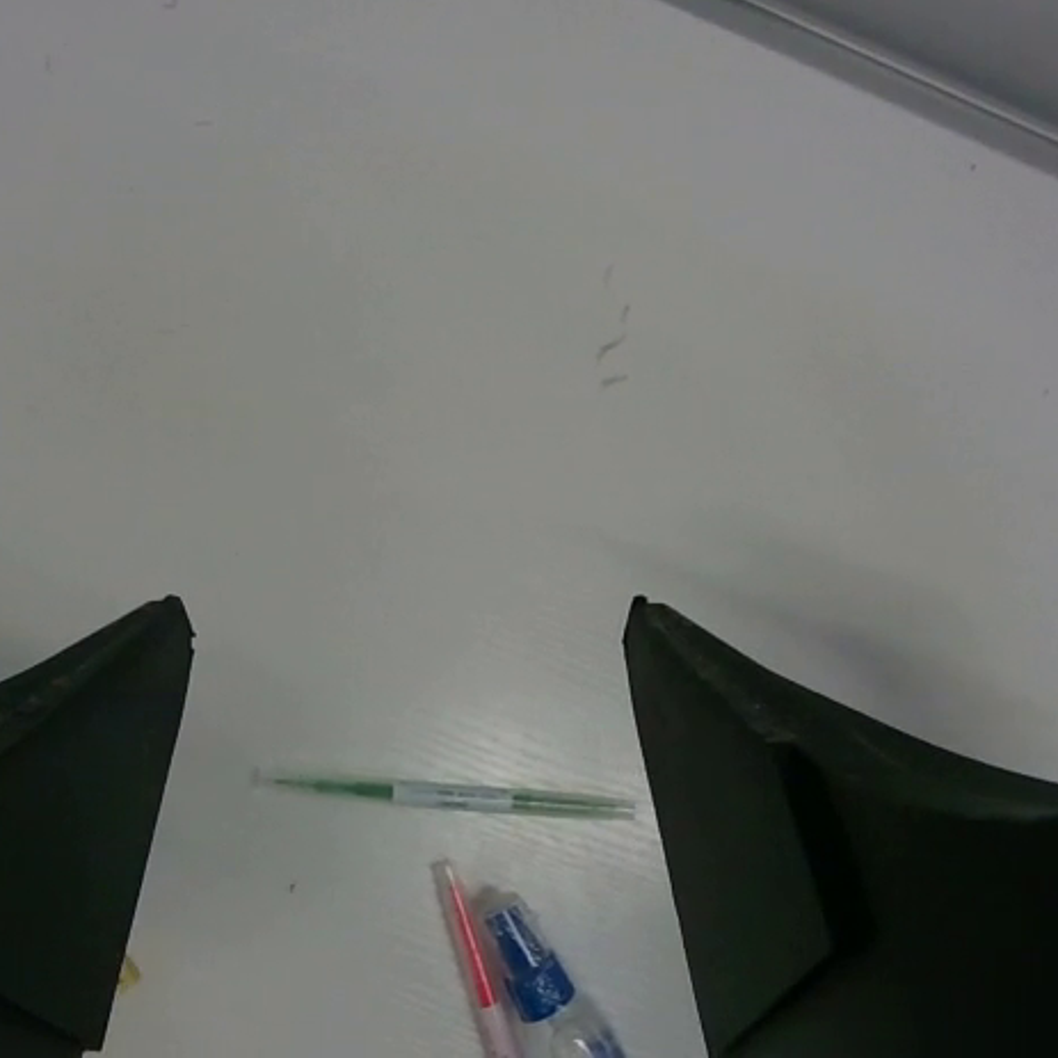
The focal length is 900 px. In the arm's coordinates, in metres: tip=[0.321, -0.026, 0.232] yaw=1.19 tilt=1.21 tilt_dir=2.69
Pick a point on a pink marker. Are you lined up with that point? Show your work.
Pink marker: pixel (490, 1006)
Where the gripper would land if it went straight down: (322, 735)
Error right in the image: about 0.065 m
Error up in the image: about -0.100 m
Image right, in the arm's axes = (cos(yaw), sin(yaw)) = (cos(1.19), sin(1.19)) = (0.372, 0.928)
Image up, in the arm's axes = (-sin(yaw), cos(yaw)) = (-0.928, 0.372)
Move = error right * image right + error up * image up = 0.065 * (0.372, 0.928) + (-0.100) * (-0.928, 0.372) = (0.117, 0.023) m
Goal = tip + move = (0.321, -0.026) + (0.117, 0.023) = (0.438, -0.003) m
Distance to move = sqrt(0.117^2 + 0.023^2) = 0.119 m
Lined up (within 0.02 m)? 0.119 >= 0.02, so no
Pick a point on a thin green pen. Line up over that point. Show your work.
Thin green pen: pixel (403, 794)
Where the gripper would land if it went straight down: (322, 735)
Error right in the image: about 0.032 m
Error up in the image: about -0.023 m
Image right, in the arm's axes = (cos(yaw), sin(yaw)) = (cos(1.19), sin(1.19)) = (0.372, 0.928)
Image up, in the arm's axes = (-sin(yaw), cos(yaw)) = (-0.928, 0.372)
Move = error right * image right + error up * image up = 0.032 * (0.372, 0.928) + (-0.023) * (-0.928, 0.372) = (0.033, 0.021) m
Goal = tip + move = (0.321, -0.026) + (0.033, 0.021) = (0.354, -0.005) m
Distance to move = sqrt(0.033^2 + 0.021^2) = 0.039 m
Already lined up (within 0.02 m)? 0.039 >= 0.02, so no
